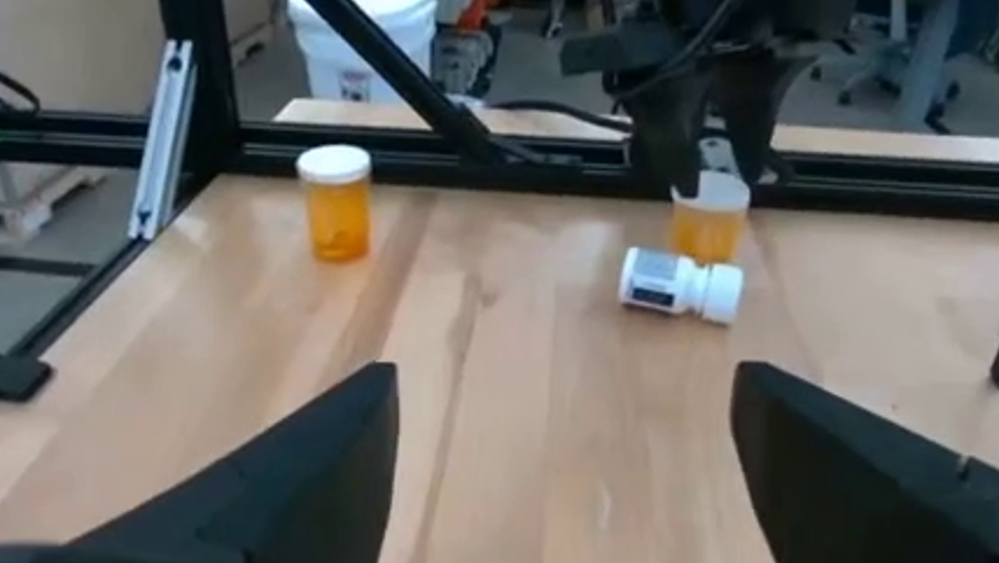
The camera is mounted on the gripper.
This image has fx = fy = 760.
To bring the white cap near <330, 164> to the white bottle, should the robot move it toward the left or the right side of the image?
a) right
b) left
a)
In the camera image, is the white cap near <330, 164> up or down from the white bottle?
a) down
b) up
b)
